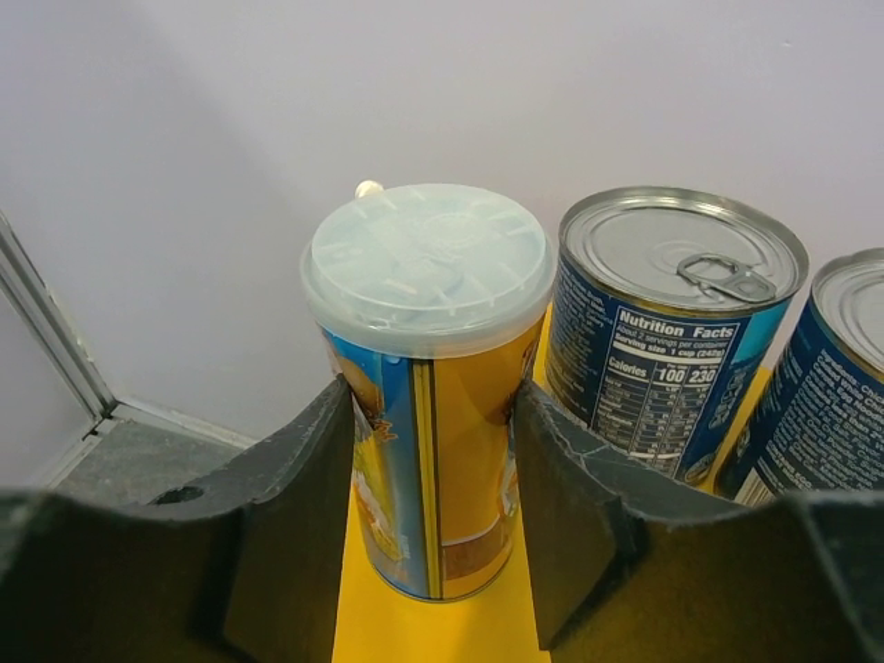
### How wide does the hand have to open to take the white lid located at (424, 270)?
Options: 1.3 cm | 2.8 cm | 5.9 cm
5.9 cm

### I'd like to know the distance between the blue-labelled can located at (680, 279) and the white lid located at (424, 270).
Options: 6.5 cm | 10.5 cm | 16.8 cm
10.5 cm

